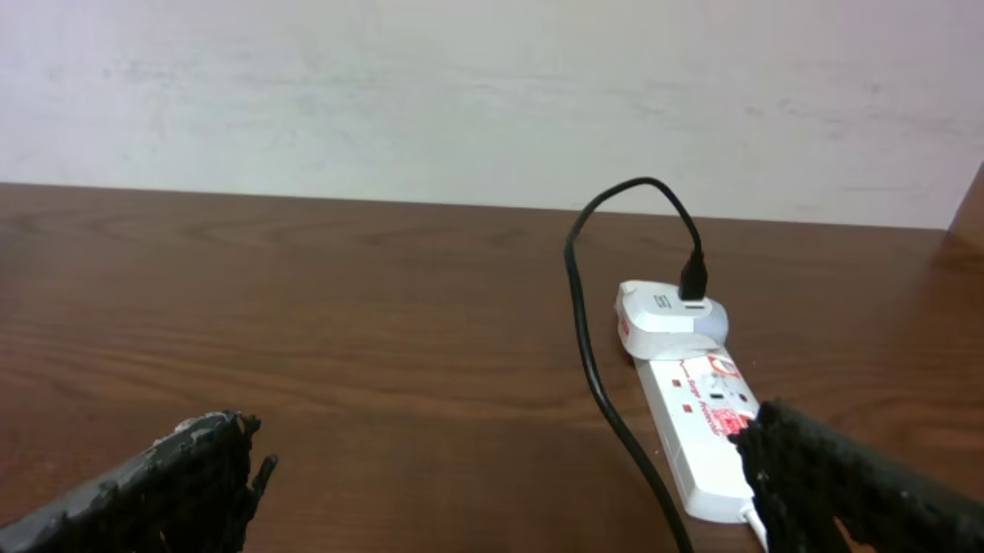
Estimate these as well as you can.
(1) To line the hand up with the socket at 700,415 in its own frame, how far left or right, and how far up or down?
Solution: 127 millimeters right, 130 millimeters down
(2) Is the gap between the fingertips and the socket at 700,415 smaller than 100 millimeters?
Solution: Nope
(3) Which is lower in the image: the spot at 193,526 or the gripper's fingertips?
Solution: The spot at 193,526
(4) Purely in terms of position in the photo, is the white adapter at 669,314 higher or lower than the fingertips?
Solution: Higher
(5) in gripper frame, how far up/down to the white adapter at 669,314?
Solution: 92 millimeters down
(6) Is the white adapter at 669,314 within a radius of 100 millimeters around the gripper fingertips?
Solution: Nope
